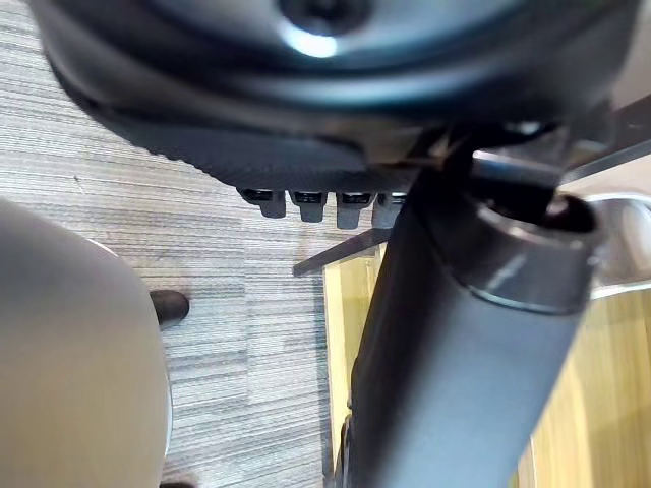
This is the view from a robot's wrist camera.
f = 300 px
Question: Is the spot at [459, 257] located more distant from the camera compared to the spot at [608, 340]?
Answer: no

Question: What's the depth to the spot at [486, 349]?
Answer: 4.4 cm

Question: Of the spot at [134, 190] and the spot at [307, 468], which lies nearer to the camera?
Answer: the spot at [134, 190]

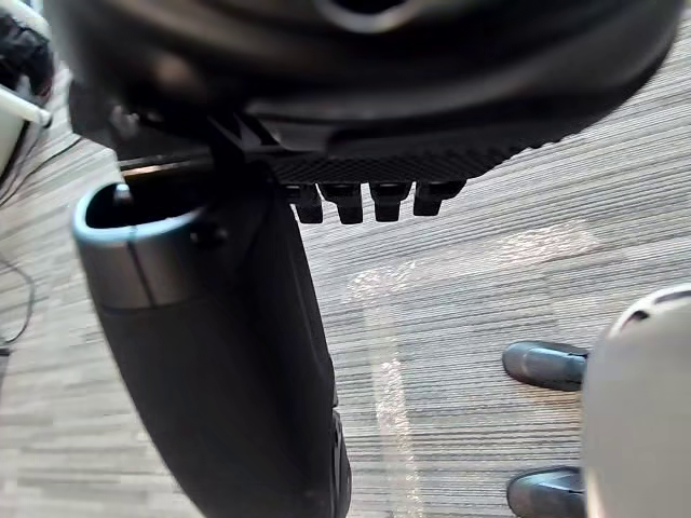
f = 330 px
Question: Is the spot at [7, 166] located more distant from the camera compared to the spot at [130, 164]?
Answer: yes

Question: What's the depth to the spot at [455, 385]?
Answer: 52.7 cm

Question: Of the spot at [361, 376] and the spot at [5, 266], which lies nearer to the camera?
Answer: the spot at [361, 376]

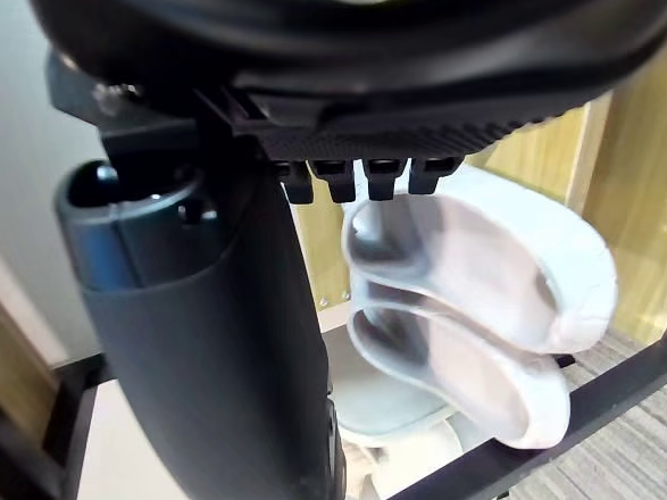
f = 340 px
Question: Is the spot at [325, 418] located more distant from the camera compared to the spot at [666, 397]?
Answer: no

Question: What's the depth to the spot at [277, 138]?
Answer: 6.1 cm

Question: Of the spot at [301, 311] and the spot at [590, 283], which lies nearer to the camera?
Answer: the spot at [301, 311]

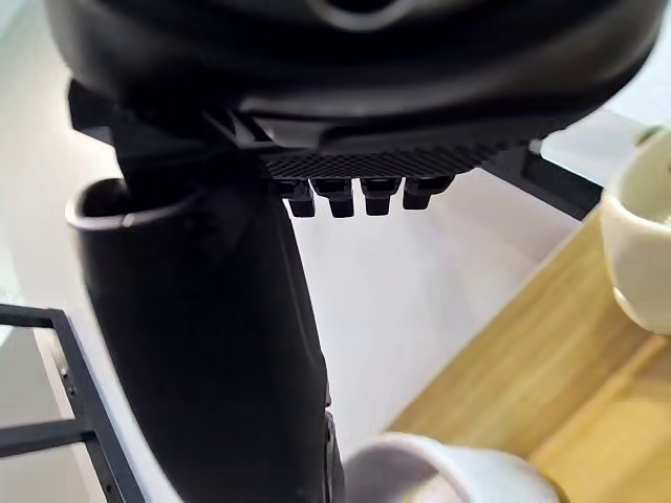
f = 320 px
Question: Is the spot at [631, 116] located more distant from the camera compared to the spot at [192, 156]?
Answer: yes

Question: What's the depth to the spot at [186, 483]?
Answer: 6.1 cm

